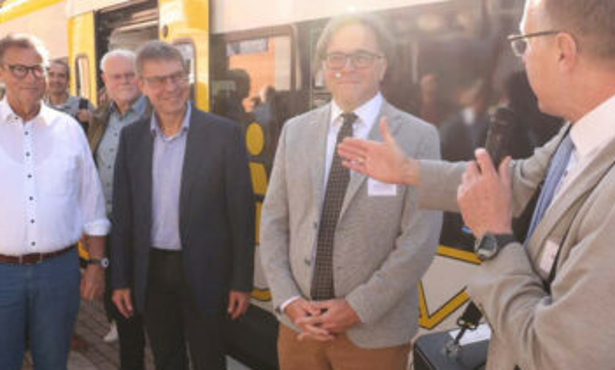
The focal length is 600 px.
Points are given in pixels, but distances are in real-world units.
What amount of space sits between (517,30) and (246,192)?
1.37 meters

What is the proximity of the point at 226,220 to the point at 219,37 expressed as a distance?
1.66 metres

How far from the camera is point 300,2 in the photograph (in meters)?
3.33

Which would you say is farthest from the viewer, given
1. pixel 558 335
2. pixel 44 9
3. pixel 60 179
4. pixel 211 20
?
pixel 44 9

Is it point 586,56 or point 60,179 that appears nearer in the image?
point 586,56

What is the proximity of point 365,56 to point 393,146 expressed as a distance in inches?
21.4

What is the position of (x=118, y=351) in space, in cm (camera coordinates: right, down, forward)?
(-140, 123, 450)

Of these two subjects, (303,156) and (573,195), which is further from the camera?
(303,156)

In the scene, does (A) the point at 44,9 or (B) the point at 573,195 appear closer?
(B) the point at 573,195

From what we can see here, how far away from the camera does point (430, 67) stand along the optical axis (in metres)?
2.68

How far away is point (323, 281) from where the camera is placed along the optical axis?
84.4 inches

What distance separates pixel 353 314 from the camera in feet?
6.70

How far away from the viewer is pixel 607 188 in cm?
107

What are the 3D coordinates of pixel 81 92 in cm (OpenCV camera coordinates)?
(-227, -93, 614)

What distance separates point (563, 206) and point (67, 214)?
7.57 ft

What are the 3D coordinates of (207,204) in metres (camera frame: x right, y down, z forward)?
(-0.46, 0.09, 2.78)

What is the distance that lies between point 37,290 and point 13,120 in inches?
30.4

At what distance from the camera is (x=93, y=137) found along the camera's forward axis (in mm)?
4215

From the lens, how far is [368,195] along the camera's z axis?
208 centimetres

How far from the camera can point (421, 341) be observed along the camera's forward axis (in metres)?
1.66

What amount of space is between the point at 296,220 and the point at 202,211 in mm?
673

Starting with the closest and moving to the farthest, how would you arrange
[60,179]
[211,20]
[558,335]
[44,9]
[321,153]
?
[558,335], [321,153], [60,179], [211,20], [44,9]

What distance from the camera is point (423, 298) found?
278 centimetres
